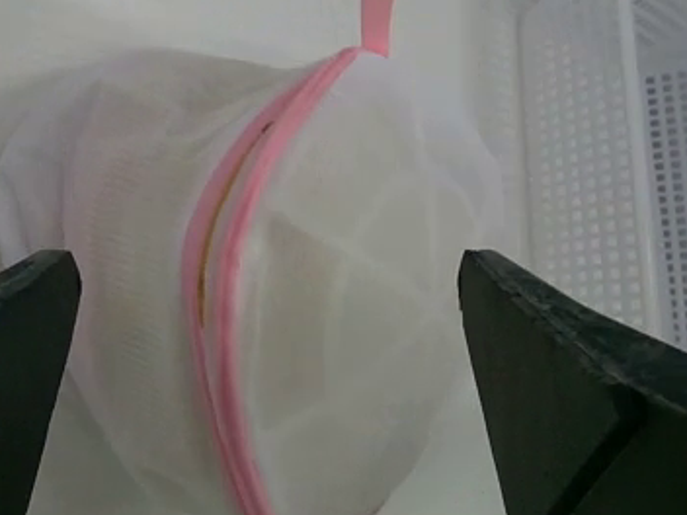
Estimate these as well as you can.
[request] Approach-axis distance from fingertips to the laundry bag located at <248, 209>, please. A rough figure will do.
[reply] 0.03 m from the fingertips.
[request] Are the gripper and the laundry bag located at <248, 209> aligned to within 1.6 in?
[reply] yes
